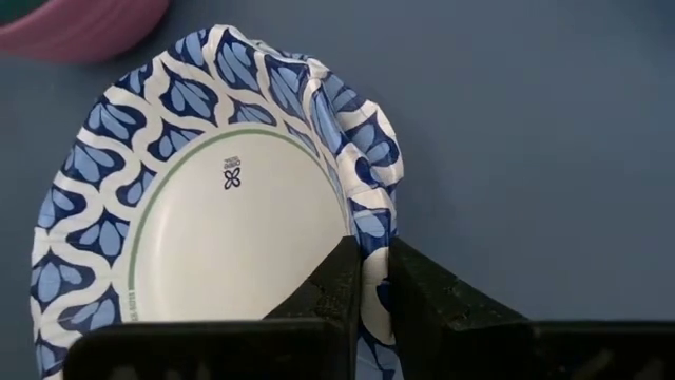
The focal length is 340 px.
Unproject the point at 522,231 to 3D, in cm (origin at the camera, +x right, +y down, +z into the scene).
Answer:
(9.6, 2.0, 17.9)

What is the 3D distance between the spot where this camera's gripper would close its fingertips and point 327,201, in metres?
0.058

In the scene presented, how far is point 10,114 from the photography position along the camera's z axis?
0.265 meters

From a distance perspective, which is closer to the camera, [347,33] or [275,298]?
[275,298]

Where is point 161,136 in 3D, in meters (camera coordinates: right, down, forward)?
(-0.093, -0.029, 0.176)

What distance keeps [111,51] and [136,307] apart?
0.151 m

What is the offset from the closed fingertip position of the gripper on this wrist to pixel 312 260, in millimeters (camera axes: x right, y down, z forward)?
(-23, 13, 53)

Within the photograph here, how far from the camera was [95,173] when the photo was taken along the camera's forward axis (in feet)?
0.558

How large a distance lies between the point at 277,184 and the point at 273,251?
3.4cm

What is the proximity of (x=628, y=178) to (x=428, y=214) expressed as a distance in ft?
0.335

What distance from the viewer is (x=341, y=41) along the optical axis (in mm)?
217

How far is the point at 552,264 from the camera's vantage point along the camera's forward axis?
173 mm

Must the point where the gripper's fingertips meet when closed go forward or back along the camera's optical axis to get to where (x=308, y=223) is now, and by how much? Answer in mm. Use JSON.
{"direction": "forward", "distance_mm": 56}

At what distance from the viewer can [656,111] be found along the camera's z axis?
0.573ft

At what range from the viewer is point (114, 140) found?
0.169 metres

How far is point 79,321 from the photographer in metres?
0.160

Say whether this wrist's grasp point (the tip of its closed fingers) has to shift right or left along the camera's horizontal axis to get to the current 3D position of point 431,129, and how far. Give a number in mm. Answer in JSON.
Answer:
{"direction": "right", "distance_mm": 43}

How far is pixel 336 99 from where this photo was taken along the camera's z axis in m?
0.134

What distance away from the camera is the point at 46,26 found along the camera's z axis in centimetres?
16.2

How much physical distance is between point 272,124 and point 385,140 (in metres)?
0.065

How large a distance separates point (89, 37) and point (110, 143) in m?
0.064

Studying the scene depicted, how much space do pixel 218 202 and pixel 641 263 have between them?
21.4cm

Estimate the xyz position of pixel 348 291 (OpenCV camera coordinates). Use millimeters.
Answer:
(2, 20, 70)
